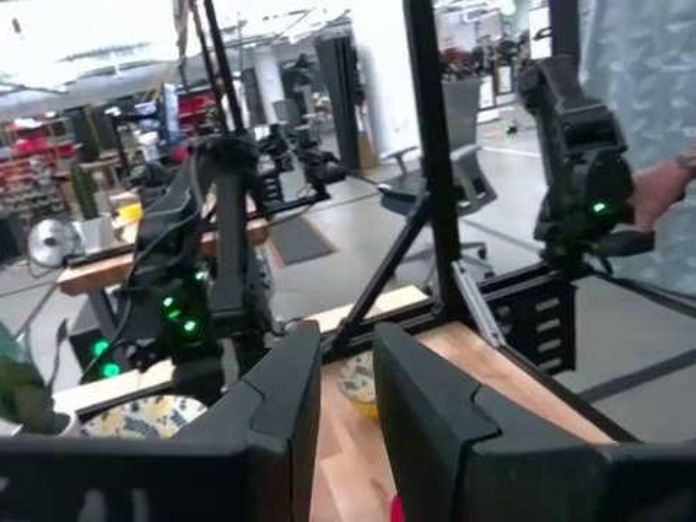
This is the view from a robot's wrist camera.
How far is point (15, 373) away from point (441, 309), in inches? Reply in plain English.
Straight-line distance, point (15, 373) to point (441, 309): 25.6 inches.
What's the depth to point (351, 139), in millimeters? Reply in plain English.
The estimated depth of point (351, 139) from the camera is 4905 millimeters.
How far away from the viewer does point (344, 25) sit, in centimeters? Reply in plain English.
From the lens, point (344, 25) is about 471.9 centimeters away.
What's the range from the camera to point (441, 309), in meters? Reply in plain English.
In camera coordinates, point (441, 309) has a depth of 0.849 meters.
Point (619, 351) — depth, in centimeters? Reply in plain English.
Measured from the camera, point (619, 351) is 194.2 centimeters away.
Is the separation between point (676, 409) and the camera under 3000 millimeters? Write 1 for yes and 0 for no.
1
